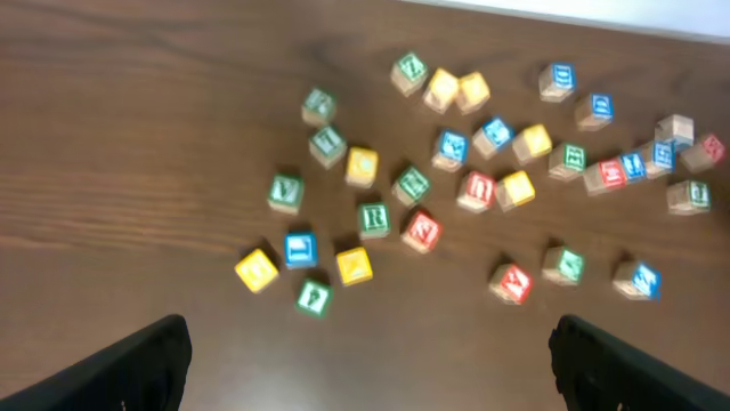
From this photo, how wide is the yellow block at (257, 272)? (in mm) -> 32 mm
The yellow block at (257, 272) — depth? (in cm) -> 36.0 cm
